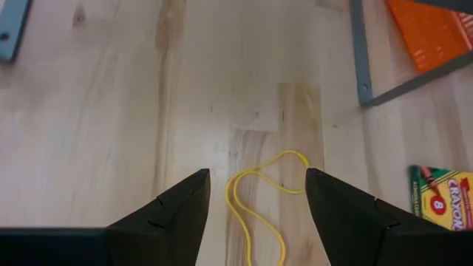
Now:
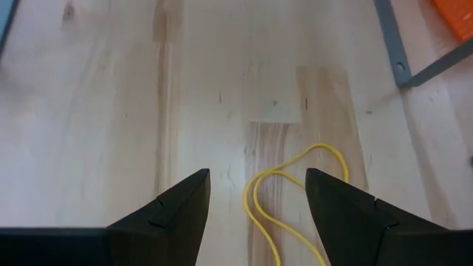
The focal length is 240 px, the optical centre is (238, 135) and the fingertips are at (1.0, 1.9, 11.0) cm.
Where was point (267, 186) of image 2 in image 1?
[245, 183]
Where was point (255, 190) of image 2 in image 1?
[235, 186]
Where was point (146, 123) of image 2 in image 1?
[148, 124]
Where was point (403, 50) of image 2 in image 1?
[369, 74]
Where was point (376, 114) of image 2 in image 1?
[340, 128]
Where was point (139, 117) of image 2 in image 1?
[141, 118]
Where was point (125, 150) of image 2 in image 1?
[129, 147]
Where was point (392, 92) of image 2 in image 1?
[355, 109]
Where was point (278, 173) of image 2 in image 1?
[254, 173]
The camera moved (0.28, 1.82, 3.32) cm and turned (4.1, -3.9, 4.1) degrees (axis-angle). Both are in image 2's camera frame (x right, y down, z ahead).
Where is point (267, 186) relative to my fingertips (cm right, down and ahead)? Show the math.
Same point in image 1: (245, 183)
Lens distortion: small
Corrected for the turn = (245, 183) rotated by (-4.1, 3.9, -4.1) degrees = (266, 200)
Shift in y = 200 - 186 = 14 px
Pixels from centre = 200 - 135 = 65 px
Depth = (focal length * move down - pixels from centre * move ahead) / shift = (240 * 1.82 - 65 * 3.32) / 14 = (436.8 - 215.8) / 14 = 221 / 14 = 15.8 cm
Right of the camera = (x - centre x) * depth / focal length = (267 - 238) * 15.8 / 240 = 1.9 cm
Down from the camera = (y - centre y) * depth / focal length = (186 - 135) * 15.8 / 240 = 3.4 cm
Offset = (right, down, depth) - fingertips = (1.9, 3.4, 15.8) - (1.0, 1.9, 11.0) = (0.9, 1.5, 4.8) cm
If I closed now, would that point be between the fingertips? no
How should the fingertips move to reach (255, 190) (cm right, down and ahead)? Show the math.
Same point in image 1: (235, 186)
Lens distortion: small
Corrected for the turn = (235, 186) rotated by (-4.1, 3.9, -4.1) degrees = (256, 204)
Shift in y = 204 - 190 = 14 px
Pixels from centre = 204 - 135 = 69 px
Depth = (focal length * move down - pixels from centre * move ahead) / shift = (240 * 1.82 - 69 * 3.32) / 14 = (436.8 - 229.08) / 14 = 207.72 / 14 = 14.8 cm
Right of the camera = (x - centre x) * depth / focal length = (255 - 238) * 14.8 / 240 = 1.0 cm
Down from the camera = (y - centre y) * depth / focal length = (190 - 135) * 14.8 / 240 = 3.4 cm
Offset = (right, down, depth) - fingertips = (1.0, 3.4, 14.8) - (1.0, 1.9, 11.0) = (0.0, 1.5, 3.8) cm
If I closed now, would that point be between the fingertips? no
